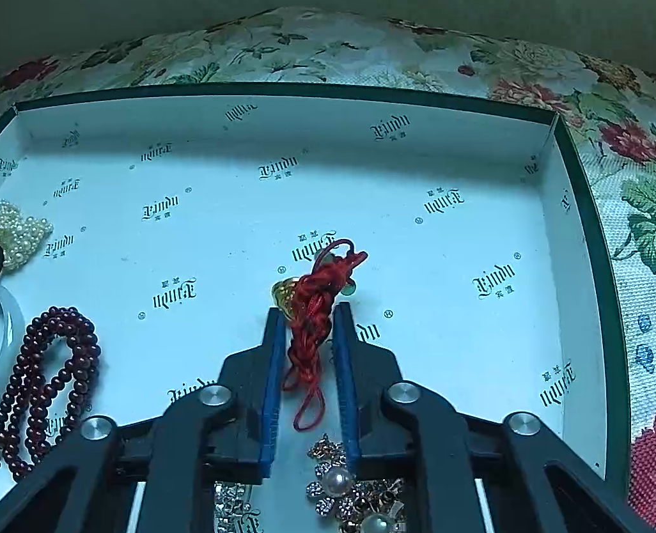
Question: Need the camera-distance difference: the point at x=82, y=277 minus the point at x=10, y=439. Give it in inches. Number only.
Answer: 1.9

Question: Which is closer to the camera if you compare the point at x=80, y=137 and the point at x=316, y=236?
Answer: point at x=316, y=236

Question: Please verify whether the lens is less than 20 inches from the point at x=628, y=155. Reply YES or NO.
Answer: YES

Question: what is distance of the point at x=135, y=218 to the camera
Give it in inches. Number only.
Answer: 6.6

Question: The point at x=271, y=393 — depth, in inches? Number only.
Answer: 3.4

